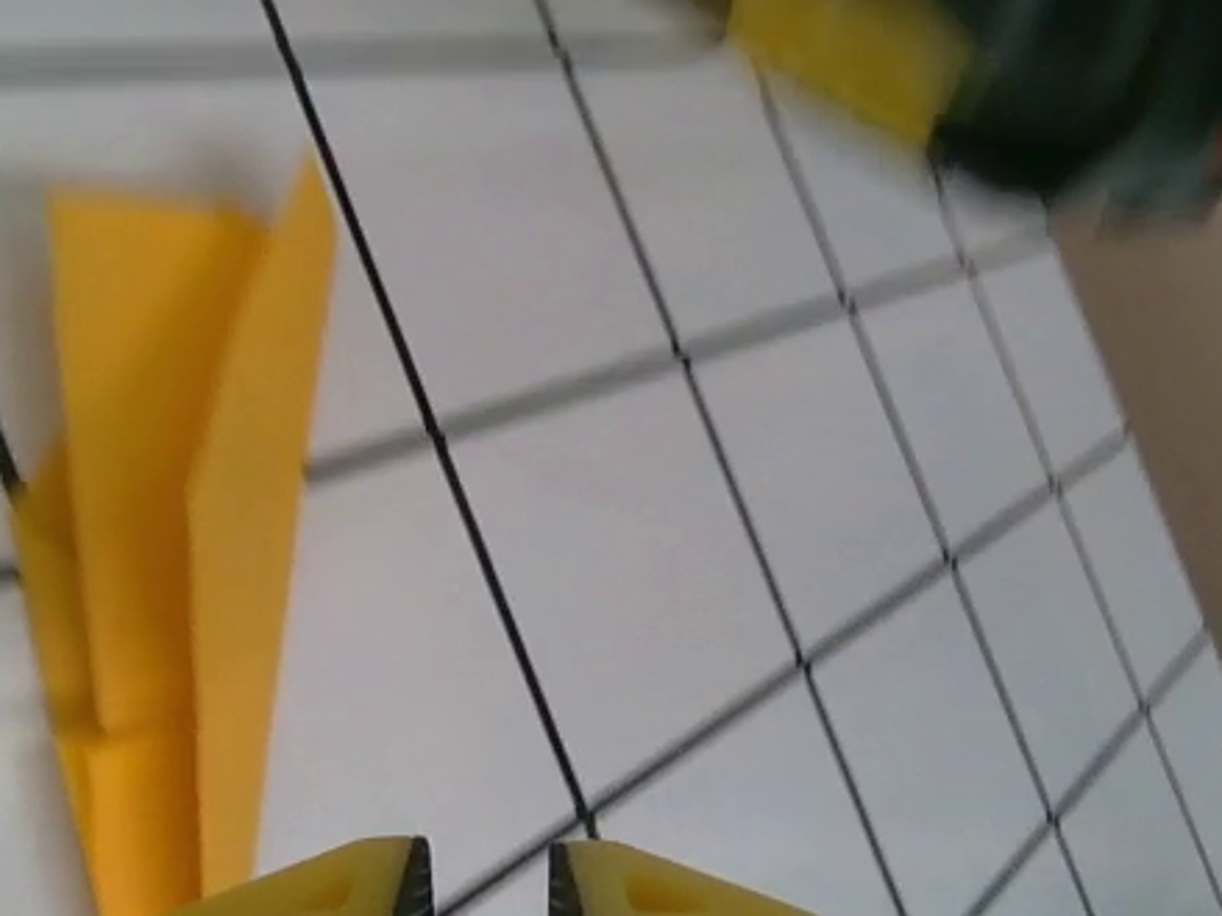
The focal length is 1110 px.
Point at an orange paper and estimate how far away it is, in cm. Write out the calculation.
Position in the image: (157, 522)
Opposite edges: (15, 524), (291, 557)
Size in the image = sqrt((291 - 15)**2 + (557 - 524)**2) = 278 px
Physical size ~ 5.6 cm
Distance from the camera = focal length * physical size / size in the image = 1110 * 5.6 / 278 = 22.4 cm
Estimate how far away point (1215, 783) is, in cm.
48.1
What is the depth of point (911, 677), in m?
0.36
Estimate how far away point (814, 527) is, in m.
0.35
